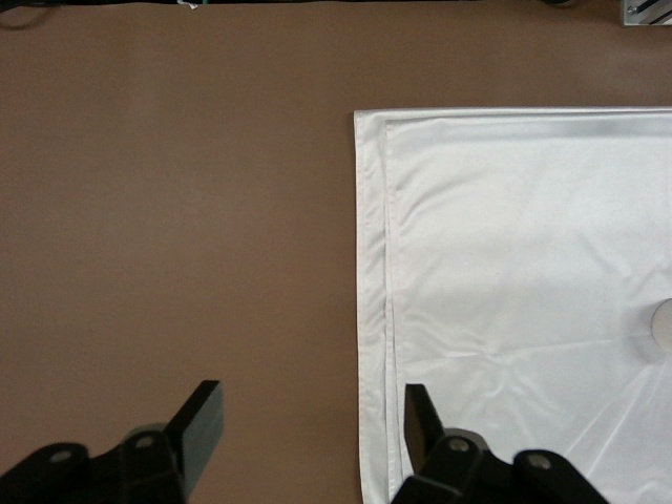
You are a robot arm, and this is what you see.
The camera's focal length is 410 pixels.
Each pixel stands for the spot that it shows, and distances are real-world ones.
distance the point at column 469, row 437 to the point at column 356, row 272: 48.4 centimetres
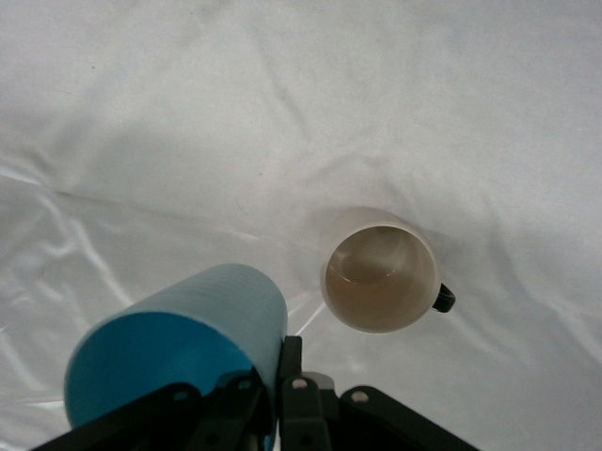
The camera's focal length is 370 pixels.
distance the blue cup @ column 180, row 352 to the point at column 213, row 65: 25.6 centimetres
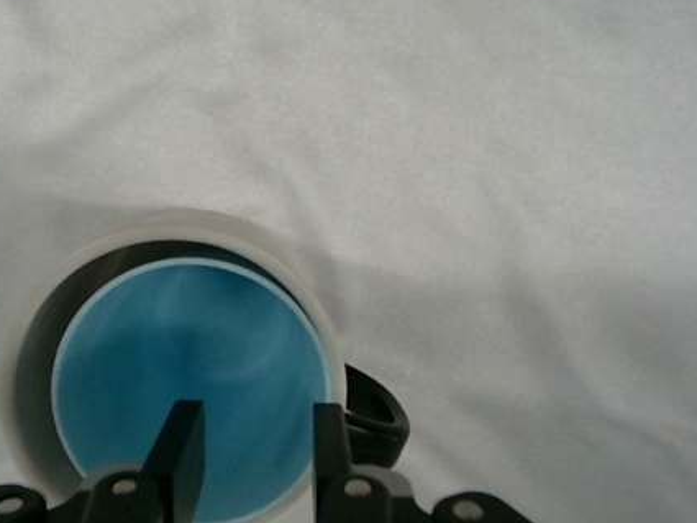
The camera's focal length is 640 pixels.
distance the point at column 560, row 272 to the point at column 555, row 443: 7.5 centimetres
